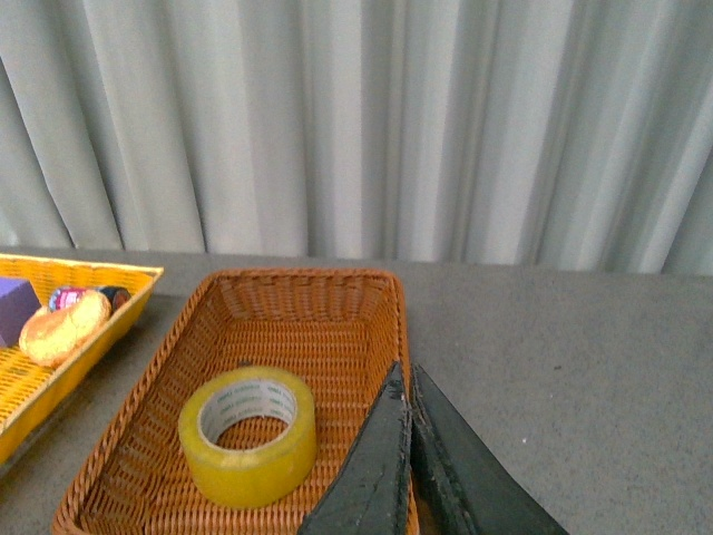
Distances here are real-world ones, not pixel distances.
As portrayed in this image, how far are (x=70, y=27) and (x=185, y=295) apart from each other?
389 millimetres

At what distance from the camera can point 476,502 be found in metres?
0.06

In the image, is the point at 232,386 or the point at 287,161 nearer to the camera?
the point at 232,386

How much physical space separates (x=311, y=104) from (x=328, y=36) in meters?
0.09

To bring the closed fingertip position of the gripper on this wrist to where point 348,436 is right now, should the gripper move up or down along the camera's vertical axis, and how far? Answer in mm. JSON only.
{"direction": "down", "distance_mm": 128}

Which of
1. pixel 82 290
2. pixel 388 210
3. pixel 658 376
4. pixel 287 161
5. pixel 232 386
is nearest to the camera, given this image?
pixel 232 386

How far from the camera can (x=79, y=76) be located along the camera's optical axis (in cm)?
62.2

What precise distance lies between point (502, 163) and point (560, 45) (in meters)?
0.16

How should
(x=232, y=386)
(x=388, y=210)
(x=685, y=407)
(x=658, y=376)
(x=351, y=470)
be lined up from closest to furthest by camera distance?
(x=351, y=470) < (x=232, y=386) < (x=685, y=407) < (x=658, y=376) < (x=388, y=210)

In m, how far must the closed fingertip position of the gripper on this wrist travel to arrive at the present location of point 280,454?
0.26

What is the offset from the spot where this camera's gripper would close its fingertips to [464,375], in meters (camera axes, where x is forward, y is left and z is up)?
(0.389, -0.110, -0.090)

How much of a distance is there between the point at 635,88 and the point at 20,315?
81.4 centimetres

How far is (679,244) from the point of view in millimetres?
680

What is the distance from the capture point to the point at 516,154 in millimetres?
631

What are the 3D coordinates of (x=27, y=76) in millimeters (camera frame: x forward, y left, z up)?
(586, 439, 262)

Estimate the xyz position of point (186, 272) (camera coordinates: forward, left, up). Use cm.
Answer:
(68.6, 26.4, 0.1)

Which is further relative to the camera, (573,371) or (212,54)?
(212,54)

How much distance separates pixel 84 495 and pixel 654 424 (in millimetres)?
496

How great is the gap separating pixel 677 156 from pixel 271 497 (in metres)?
0.67

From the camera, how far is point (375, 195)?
689 millimetres

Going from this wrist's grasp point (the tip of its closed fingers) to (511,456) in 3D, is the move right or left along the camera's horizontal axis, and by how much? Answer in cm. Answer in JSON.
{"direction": "right", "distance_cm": 13.2}

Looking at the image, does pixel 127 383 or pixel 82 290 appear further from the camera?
pixel 82 290

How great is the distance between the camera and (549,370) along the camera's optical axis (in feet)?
1.63

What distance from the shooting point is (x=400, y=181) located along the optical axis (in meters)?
0.69

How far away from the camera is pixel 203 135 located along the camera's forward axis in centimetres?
65.3

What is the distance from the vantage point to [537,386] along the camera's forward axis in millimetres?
475

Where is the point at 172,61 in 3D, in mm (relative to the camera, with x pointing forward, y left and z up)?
(598, 251, 287)
